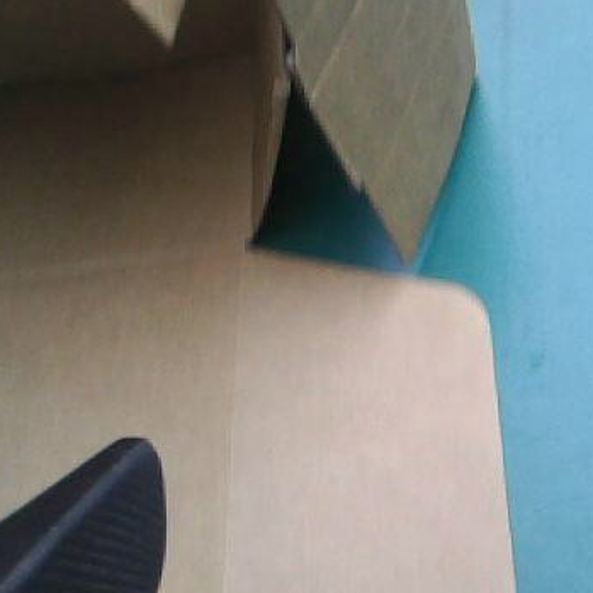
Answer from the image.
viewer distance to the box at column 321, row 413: 30.9 cm
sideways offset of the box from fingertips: 3.4 cm to the left
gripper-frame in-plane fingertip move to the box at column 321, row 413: 3.4 cm to the left and 8.2 cm down
